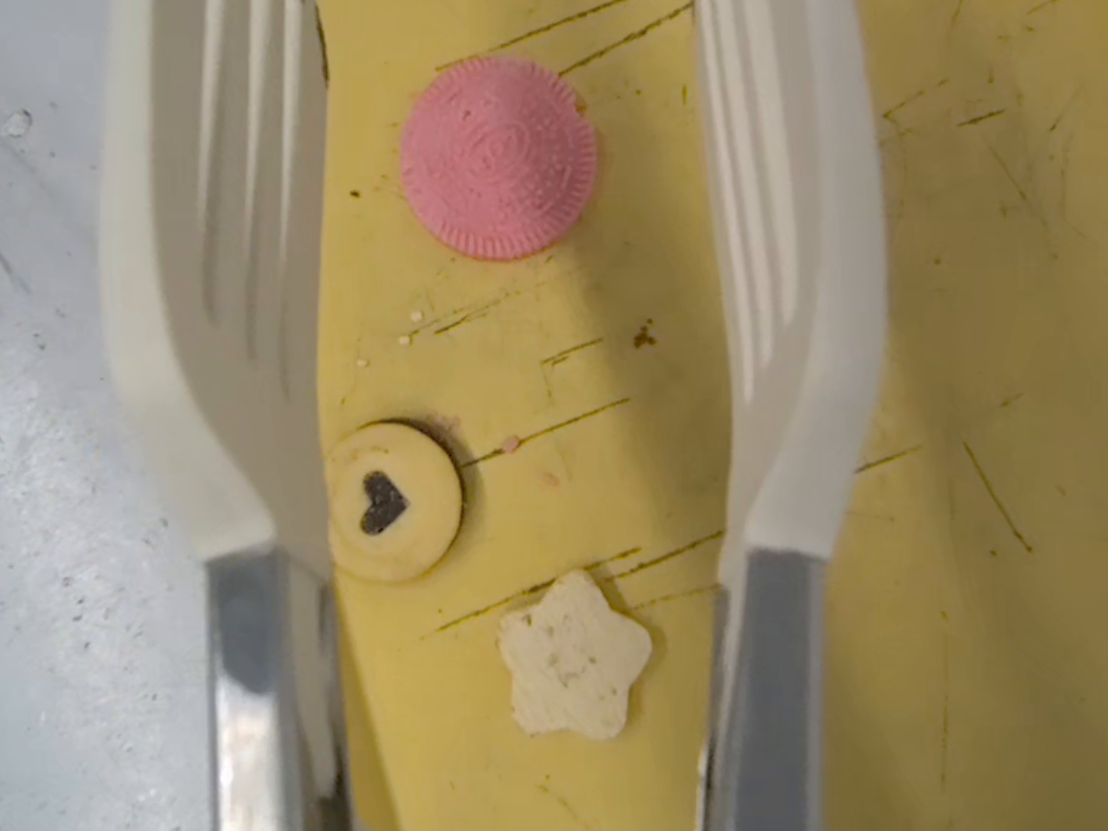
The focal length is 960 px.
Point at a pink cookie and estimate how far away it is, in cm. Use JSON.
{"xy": [495, 162], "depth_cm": 20.9}
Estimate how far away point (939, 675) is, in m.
0.197
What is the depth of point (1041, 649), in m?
0.198
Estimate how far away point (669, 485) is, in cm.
20.3
